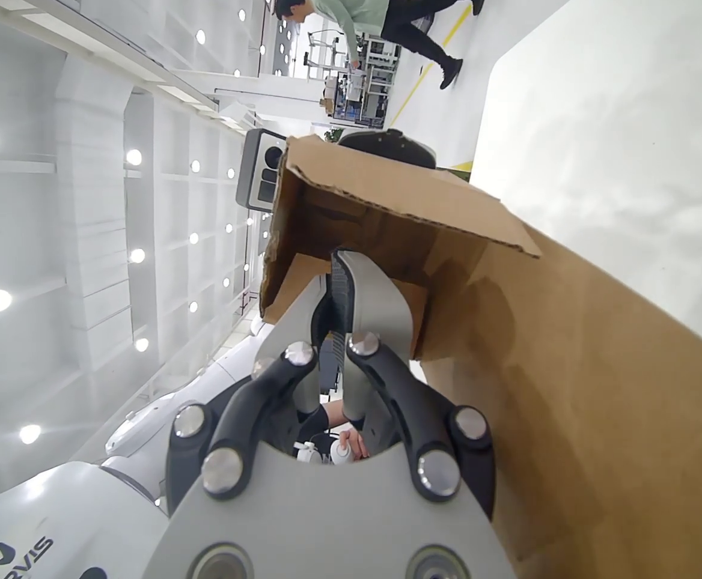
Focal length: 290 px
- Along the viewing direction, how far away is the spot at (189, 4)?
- 355.3 centimeters from the camera.
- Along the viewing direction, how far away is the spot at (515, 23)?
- 119.0 centimeters from the camera.
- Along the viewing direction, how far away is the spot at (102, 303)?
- 362.3 centimeters from the camera.
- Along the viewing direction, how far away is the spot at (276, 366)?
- 8.1 centimeters from the camera.
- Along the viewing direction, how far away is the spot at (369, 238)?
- 16.6 centimeters from the camera.
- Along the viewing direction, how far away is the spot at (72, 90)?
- 278.1 centimeters from the camera.
